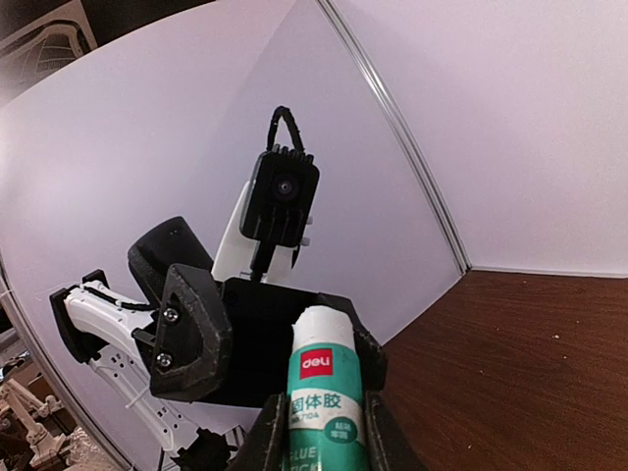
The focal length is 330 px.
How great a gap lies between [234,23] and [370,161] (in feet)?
1.62

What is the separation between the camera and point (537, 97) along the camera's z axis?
48.5 cm

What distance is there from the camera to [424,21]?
597 millimetres

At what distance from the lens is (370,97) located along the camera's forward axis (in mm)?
826

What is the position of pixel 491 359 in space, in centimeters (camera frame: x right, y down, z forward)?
(29.4, 21.5, 48.8)

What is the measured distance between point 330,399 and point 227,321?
0.142 ft

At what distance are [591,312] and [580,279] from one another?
115mm

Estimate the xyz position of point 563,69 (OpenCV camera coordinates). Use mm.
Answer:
(415, -279, 409)

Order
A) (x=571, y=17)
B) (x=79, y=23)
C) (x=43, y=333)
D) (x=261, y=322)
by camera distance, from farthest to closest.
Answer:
1. (x=79, y=23)
2. (x=43, y=333)
3. (x=571, y=17)
4. (x=261, y=322)

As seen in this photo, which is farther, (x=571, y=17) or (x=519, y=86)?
(x=519, y=86)

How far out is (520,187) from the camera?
620mm

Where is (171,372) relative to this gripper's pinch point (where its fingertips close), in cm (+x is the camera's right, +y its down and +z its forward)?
(-6.4, 0.4, 3.1)

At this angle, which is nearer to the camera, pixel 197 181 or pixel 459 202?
pixel 197 181

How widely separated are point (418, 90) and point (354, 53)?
0.21 metres

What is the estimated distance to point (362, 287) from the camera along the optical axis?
784mm

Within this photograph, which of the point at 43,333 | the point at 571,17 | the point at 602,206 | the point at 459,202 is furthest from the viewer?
the point at 459,202

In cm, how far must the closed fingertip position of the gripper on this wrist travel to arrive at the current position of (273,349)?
8.0

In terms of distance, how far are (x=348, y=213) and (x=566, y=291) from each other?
0.51 m

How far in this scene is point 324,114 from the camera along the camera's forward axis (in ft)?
2.53

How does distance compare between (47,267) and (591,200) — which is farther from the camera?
(47,267)

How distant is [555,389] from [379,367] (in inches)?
16.52

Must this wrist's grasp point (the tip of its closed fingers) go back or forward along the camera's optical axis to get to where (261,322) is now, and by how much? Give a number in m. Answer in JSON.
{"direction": "forward", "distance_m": 0.074}

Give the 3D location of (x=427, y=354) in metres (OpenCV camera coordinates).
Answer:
(0.215, 0.239, 0.605)

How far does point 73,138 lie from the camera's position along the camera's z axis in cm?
55.2

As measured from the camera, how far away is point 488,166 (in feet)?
2.22

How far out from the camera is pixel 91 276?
0.39 meters

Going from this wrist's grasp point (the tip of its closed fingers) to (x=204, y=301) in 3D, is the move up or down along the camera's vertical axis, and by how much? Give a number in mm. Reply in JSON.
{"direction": "up", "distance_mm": 30}
